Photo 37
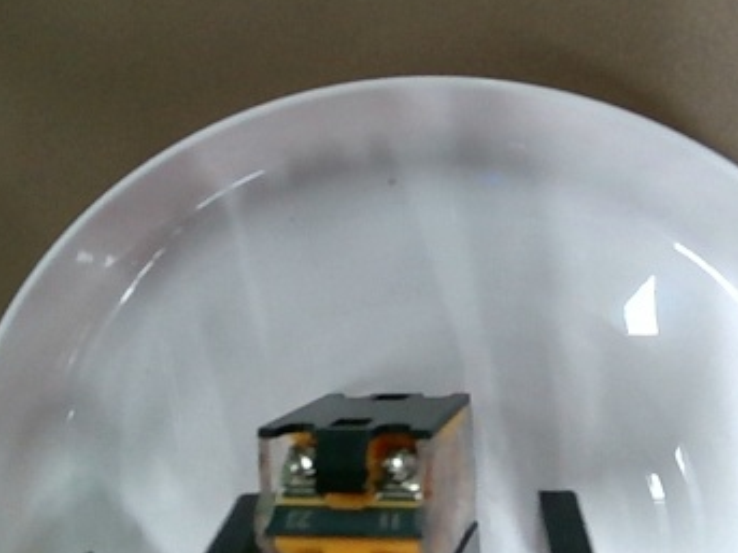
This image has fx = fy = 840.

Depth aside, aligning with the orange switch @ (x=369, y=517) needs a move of 0.4cm left and 1.9cm up.
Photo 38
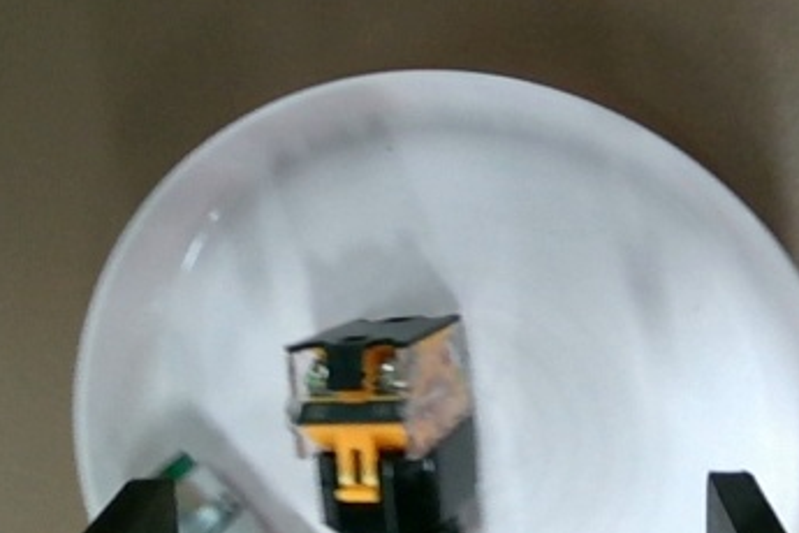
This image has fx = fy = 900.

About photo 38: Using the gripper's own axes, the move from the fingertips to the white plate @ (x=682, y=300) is 5.2cm right, 2.4cm up and 4.2cm forward.
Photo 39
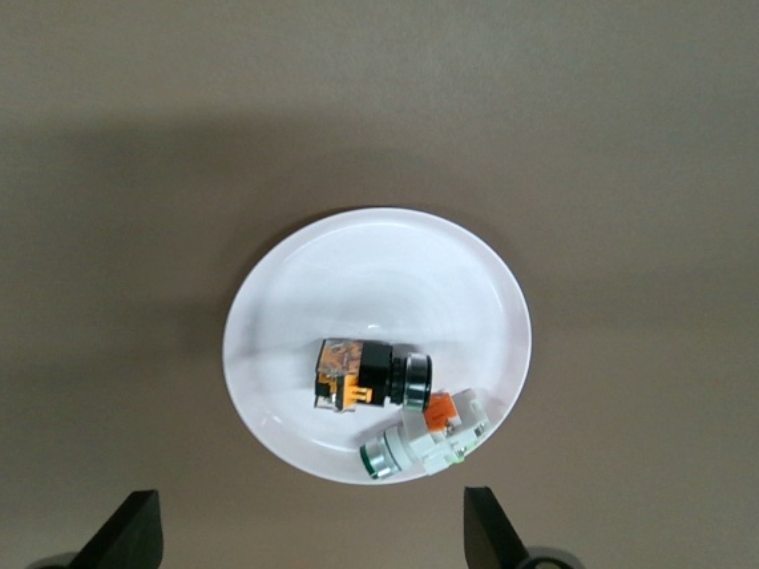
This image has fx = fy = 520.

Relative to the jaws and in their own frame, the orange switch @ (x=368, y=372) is 2.5cm right, 0.9cm up and 13.0cm forward.
